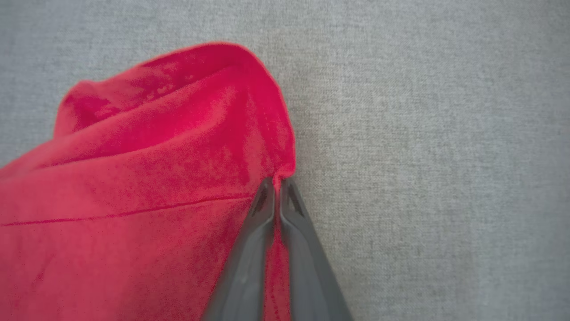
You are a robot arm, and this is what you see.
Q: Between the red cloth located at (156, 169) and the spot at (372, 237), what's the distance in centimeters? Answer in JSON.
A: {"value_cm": 10.2}
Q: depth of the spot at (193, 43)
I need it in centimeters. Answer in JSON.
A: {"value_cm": 10.8}
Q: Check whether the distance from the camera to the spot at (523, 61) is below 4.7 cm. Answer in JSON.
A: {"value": false}
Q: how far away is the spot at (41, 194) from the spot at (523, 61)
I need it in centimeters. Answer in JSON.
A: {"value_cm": 25.5}
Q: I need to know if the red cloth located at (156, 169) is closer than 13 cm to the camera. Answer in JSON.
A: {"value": true}
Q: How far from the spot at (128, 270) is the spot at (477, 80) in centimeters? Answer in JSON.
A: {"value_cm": 19.3}
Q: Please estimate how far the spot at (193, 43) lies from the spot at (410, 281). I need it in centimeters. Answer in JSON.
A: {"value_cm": 15.4}
